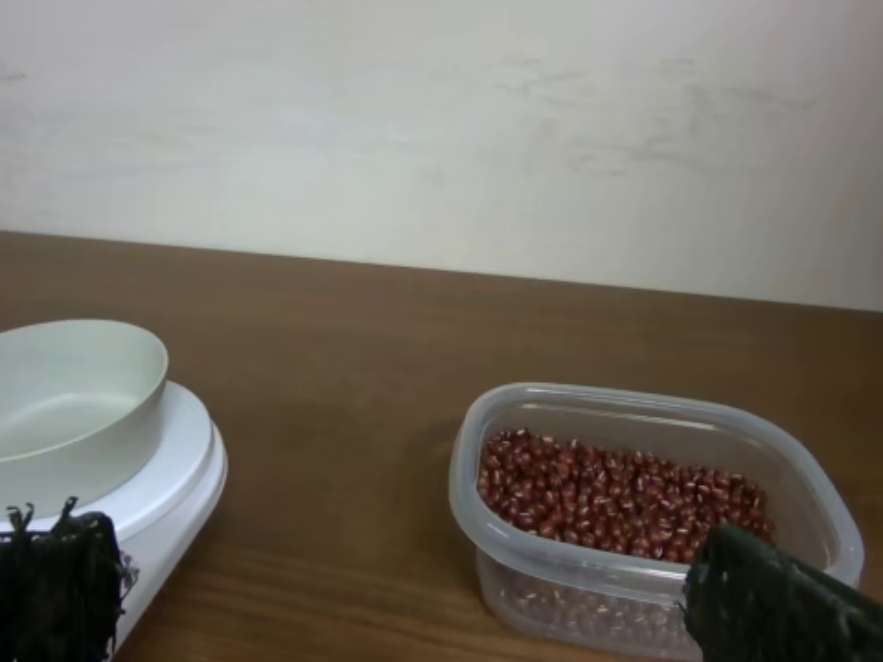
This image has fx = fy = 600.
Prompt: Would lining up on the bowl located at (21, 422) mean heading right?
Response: no

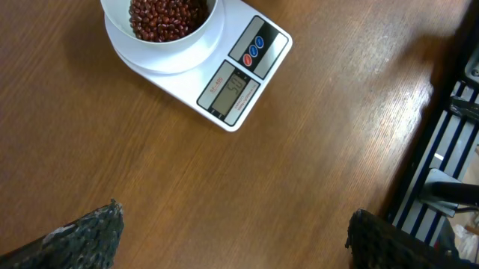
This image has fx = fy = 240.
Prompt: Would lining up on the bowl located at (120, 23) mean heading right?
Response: no

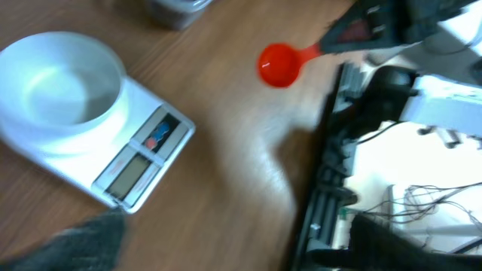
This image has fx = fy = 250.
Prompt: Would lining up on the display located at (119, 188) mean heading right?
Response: no

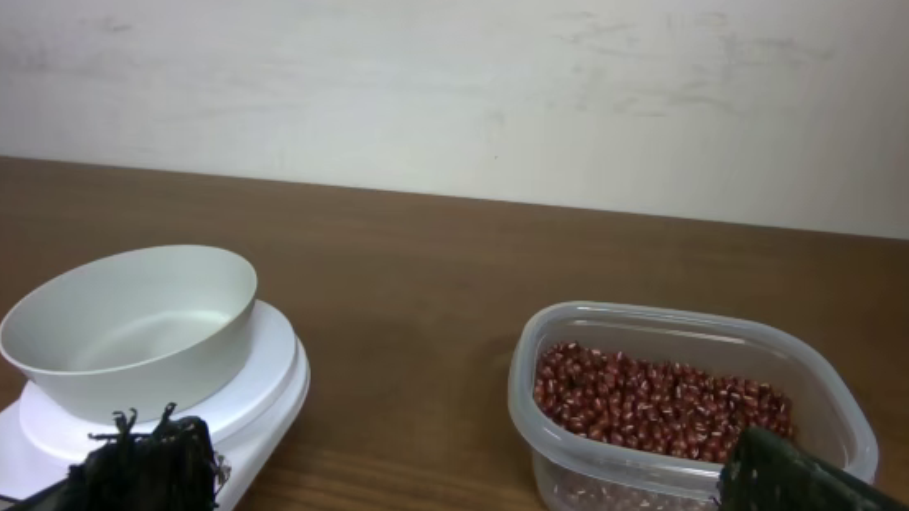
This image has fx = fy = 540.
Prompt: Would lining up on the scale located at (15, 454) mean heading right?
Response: no

